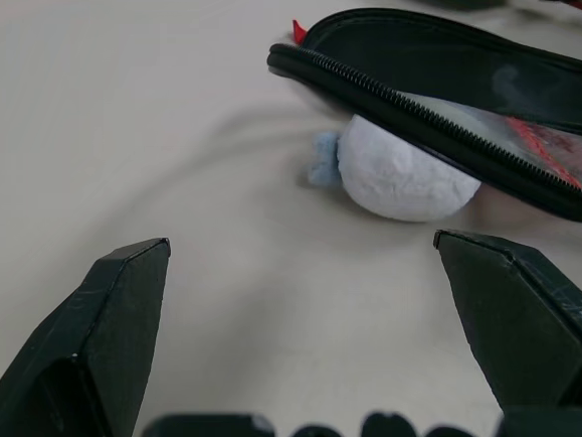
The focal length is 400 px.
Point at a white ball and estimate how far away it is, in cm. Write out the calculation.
Position in the image: (398, 181)
Edge pixels: (337, 148), (454, 212)
Size in pixels = sqrt((454 - 337)^2 + (212 - 148)^2) = 133 px
Physical size: about 5.9 cm
Distance = focal length * physical size / size in pixels = 400 * 5.9 / 133 = 17.7 cm
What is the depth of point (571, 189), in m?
0.130
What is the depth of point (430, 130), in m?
0.127
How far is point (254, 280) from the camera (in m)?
0.188
